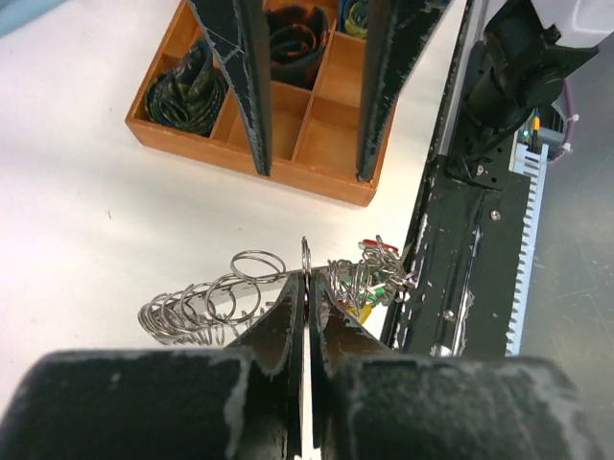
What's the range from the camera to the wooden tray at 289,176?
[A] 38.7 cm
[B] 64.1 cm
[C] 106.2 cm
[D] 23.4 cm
A

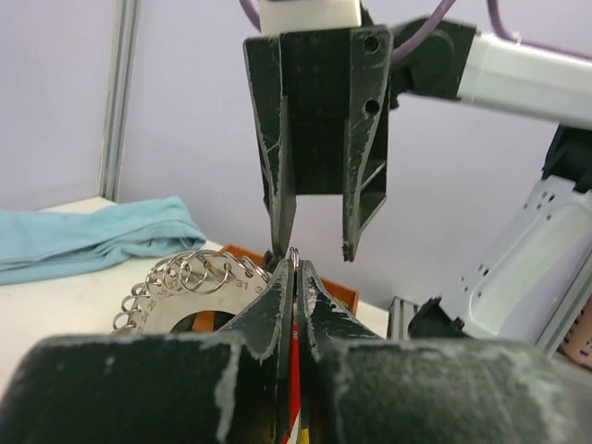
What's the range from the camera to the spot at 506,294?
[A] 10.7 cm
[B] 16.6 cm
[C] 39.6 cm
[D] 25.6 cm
C

